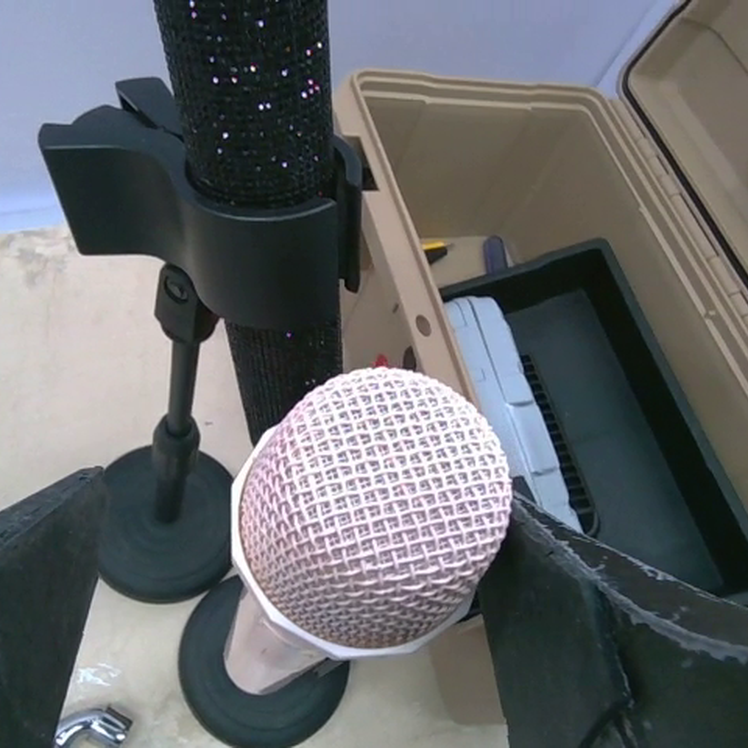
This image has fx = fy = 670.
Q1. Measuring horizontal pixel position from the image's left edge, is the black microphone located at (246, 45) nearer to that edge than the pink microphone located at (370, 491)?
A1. yes

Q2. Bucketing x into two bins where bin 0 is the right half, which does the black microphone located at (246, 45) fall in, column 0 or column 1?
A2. column 1

